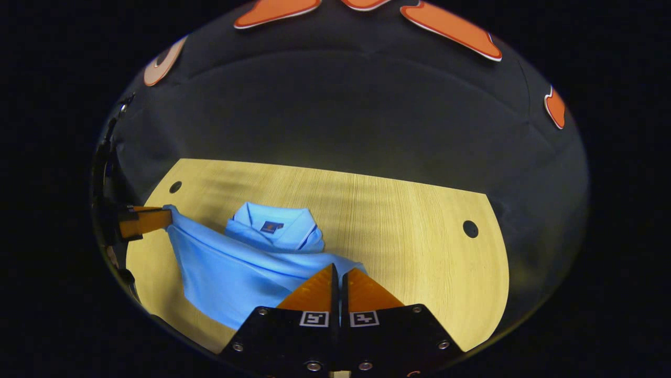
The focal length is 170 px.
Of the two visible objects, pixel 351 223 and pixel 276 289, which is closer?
pixel 276 289

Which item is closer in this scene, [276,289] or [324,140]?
[276,289]

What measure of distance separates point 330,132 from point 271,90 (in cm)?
16.1

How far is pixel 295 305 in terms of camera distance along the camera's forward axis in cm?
7.7

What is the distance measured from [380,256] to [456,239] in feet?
0.668

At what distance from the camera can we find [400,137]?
31.4 centimetres

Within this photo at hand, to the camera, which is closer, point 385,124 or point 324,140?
point 385,124

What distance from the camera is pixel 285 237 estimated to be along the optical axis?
0.956ft

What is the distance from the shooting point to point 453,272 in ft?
0.821

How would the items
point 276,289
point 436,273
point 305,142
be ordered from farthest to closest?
point 305,142
point 436,273
point 276,289

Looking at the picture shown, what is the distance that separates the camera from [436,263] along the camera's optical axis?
0.271 metres

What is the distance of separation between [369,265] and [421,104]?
348 mm

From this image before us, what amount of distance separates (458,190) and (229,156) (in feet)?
2.408

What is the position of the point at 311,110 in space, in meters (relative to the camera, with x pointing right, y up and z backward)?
(-0.049, 0.182, -0.287)

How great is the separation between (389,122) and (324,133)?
13.7 cm

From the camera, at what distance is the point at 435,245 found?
30.2cm

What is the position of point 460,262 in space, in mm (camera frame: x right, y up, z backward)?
(274, -174, -265)

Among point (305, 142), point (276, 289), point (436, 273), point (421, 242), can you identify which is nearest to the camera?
point (276, 289)

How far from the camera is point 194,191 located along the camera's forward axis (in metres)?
0.367

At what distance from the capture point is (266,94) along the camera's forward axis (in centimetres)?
25.5

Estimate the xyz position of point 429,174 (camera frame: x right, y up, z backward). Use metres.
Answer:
(0.247, 0.058, -0.395)

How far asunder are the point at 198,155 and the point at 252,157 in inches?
10.34

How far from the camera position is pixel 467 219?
13.88 inches
